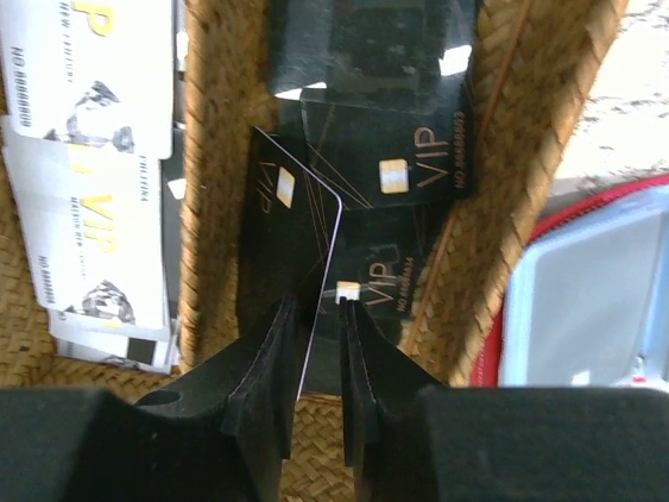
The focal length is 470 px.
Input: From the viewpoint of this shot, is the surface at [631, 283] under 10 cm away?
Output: no
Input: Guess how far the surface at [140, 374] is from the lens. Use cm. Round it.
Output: roughly 23 cm
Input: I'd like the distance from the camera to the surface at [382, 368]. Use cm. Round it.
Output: roughly 9 cm
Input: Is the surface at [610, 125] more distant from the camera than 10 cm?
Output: yes
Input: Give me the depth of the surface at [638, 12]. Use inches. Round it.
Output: roughly 5 in
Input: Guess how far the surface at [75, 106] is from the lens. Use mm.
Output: roughly 154 mm
